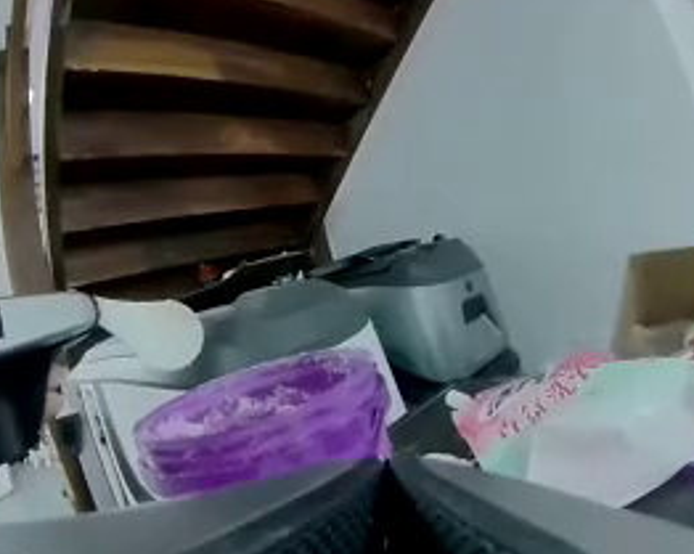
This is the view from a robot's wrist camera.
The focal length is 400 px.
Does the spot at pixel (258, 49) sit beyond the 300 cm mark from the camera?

No

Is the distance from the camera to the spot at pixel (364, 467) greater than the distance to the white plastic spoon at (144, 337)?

No

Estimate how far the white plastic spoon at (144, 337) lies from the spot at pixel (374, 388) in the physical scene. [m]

0.156 m

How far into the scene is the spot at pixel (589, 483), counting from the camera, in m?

0.236 m

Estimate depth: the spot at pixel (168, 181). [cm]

149.2 cm

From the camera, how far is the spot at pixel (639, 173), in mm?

1029 mm

